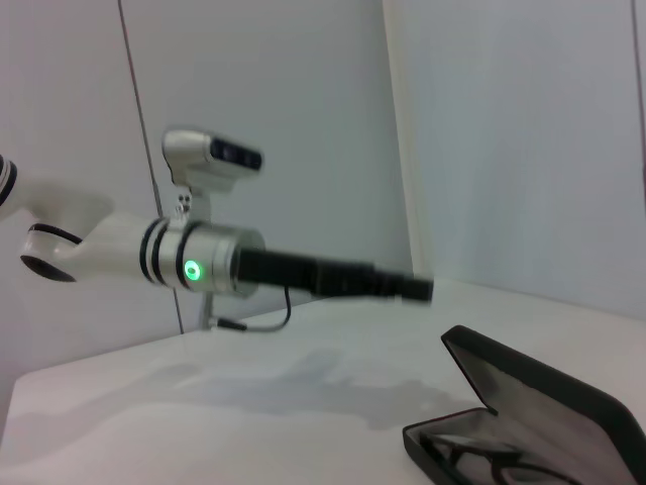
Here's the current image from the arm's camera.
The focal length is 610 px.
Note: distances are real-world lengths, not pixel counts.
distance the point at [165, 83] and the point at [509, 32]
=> 40.9 cm.
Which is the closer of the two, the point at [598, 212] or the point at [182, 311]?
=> The point at [598, 212].
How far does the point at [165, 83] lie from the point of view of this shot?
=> 74.7 cm.
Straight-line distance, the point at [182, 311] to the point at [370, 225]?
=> 30.7 cm.
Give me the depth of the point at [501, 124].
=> 74.5 cm.
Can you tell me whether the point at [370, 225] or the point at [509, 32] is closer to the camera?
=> The point at [509, 32].
